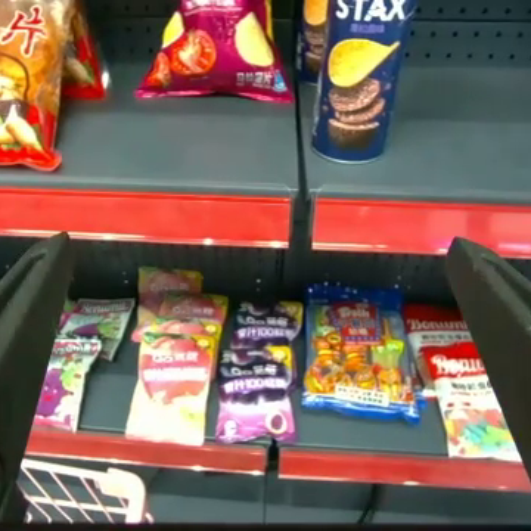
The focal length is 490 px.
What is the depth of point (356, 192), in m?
0.381
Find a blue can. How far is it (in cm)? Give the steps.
Location: (342, 137)
Opposite edges: (321, 73), (395, 83)
Apparent size = √((395 − 321)² + (83 − 73)²) = 75 px
Actual size ≈ 5.9 cm
Depth = focal length × actual size ÷ apparent size = 490 × 5.9 ÷ 75 = 38.5 cm
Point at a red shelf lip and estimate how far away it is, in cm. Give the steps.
Location: (127, 216)
Opposite edges: (22, 235), (23, 189)
Apparent size = √((23 − 22)² + (235 − 189)²) = 46 px
Actual size ≈ 3.9 cm
Depth = focal length × actual size ÷ apparent size = 490 × 3.9 ÷ 46 = 41.5 cm
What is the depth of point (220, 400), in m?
0.699
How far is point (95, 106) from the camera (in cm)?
52.0
